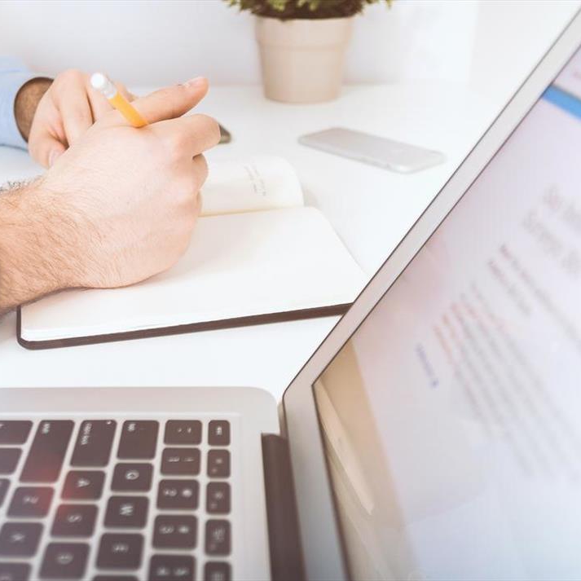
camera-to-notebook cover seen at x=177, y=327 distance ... 52 centimetres
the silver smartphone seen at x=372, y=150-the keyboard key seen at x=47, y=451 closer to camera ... the keyboard key
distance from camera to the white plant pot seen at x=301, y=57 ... 93 centimetres
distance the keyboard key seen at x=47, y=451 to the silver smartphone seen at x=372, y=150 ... 48 centimetres
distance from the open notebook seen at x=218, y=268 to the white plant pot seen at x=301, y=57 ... 43 centimetres
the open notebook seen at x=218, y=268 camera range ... 57 centimetres
